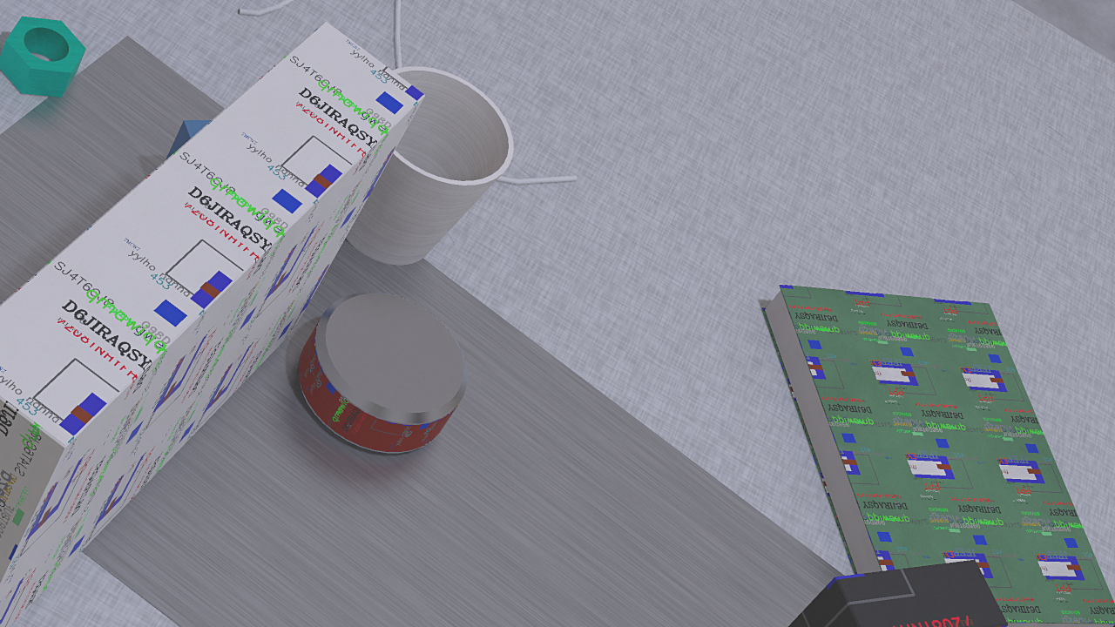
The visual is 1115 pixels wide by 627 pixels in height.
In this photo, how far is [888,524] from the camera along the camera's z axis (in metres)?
1.320

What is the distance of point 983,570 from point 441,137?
39.1 centimetres

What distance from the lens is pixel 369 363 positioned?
1215 millimetres

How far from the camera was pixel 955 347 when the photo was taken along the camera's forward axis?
4.722 feet

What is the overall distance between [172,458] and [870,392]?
16.95 inches

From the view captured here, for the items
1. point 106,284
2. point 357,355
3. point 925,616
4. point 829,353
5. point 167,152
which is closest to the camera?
point 106,284

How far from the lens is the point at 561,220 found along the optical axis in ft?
4.582

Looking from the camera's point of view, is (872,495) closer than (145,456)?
No

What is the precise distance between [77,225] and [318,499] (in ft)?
0.645

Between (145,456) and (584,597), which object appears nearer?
(145,456)

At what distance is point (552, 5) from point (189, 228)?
0.559 meters

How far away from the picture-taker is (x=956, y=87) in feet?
5.422

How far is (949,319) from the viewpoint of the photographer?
145.3cm

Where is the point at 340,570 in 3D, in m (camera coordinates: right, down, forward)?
(-0.108, 0.128, 1.171)

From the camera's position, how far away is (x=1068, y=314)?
1.547 metres

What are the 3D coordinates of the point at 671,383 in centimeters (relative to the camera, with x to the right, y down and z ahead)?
(6.5, 4.0, 135.1)

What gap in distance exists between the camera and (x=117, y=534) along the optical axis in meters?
1.128

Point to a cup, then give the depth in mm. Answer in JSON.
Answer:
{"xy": [442, 148], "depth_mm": 1327}
